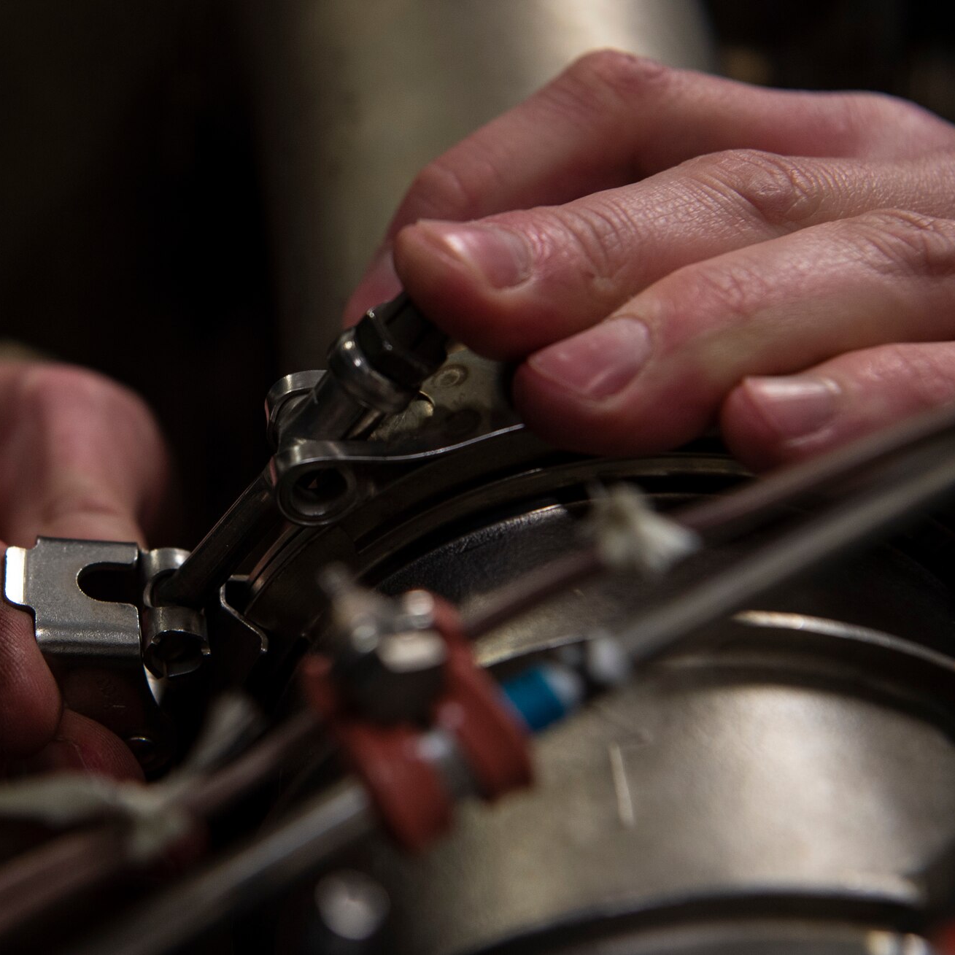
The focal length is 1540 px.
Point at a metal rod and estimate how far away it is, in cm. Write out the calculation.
Position in the image: (222, 546)
Opposite edges: (173, 603), (272, 484)
Apparent span = √((272 - 173)² + (603 - 484)²) = 155 px
Actual span ≈ 2.1 cm
Depth = focal length × actual span / apparent span = 1540 × 2.1 / 155 = 20.9 cm
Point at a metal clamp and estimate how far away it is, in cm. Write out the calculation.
Position in the image: (104, 618)
Opposite edges: (5, 562), (209, 650)
Apparent span = √((209 - 5)² + (650 - 562)²) = 222 px
Actual span ≈ 3.1 cm
Depth = focal length × actual span / apparent span = 1540 × 3.1 / 222 = 21.5 cm
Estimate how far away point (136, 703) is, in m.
0.215
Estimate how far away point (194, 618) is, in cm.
20.8
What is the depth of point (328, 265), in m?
0.269
